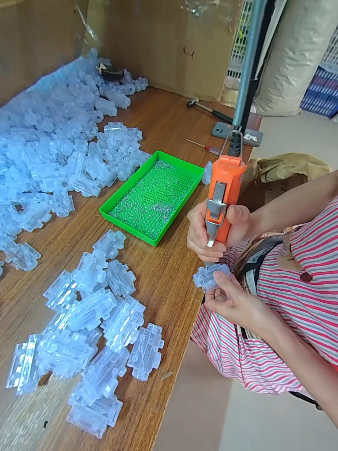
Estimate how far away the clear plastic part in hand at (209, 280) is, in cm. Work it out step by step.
Edge pixels: (193, 283), (229, 269)
Actual size ~ 7.4 cm
Size in the image = sqrt((229 - 193)**2 + (283 - 269)**2) = 39 px
Focal length ~ 170 px
Distance = focal length * actual size / size in the image = 170 * 7.4 / 39 = 32.3 cm
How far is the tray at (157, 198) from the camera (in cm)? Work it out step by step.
Edge pixels: (176, 157), (126, 231)
Actual size ~ 22.5 cm
Size in the image = sqrt((176 - 126)**2 + (231 - 157)**2) = 89 px
Distance = focal length * actual size / size in the image = 170 * 22.5 / 89 = 43.0 cm
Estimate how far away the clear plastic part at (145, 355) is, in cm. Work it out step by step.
Edge pixels: (156, 325), (137, 379)
Actual size ~ 9.0 cm
Size in the image = sqrt((156 - 137)**2 + (379 - 325)**2) = 57 px
Distance = focal length * actual size / size in the image = 170 * 9.0 / 57 = 26.8 cm
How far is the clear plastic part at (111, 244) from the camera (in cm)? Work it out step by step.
Edge pixels: (125, 236), (105, 259)
Actual size ~ 6.3 cm
Size in the image = sqrt((125 - 105)**2 + (259 - 236)**2) = 30 px
Distance = focal length * actual size / size in the image = 170 * 6.3 / 30 = 35.7 cm
